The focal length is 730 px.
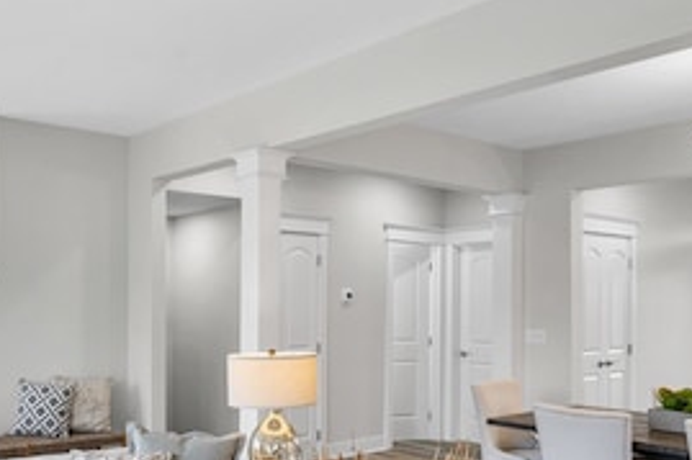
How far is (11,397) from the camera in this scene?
177 inches

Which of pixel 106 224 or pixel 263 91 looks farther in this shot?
pixel 106 224

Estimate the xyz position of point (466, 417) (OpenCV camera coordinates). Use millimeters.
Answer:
(1150, 1888, 7372)

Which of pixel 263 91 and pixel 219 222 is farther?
pixel 219 222

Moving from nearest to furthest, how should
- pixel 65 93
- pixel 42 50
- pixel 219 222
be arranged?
pixel 42 50 → pixel 65 93 → pixel 219 222

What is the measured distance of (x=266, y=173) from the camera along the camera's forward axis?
14.4ft

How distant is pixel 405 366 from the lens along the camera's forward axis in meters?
7.23

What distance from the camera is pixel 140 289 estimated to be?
5046 mm

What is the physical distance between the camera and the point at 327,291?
21.3ft

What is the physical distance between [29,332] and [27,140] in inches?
51.3

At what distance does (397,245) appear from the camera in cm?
724

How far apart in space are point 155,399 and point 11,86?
2.26 metres

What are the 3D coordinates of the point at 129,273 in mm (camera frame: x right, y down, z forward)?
(-1590, 321, 5154)

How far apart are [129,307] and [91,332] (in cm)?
34

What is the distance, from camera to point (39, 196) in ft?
15.7

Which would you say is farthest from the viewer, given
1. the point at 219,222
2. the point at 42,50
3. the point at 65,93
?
the point at 219,222

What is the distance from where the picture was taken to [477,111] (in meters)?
5.09

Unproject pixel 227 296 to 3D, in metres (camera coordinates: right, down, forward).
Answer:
(-1.08, 0.61, 6.41)

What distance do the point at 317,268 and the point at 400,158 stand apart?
1465mm

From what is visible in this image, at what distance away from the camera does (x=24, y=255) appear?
4669 mm

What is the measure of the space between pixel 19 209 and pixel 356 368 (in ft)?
11.0

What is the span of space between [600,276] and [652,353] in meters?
1.12

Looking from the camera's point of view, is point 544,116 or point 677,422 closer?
point 677,422
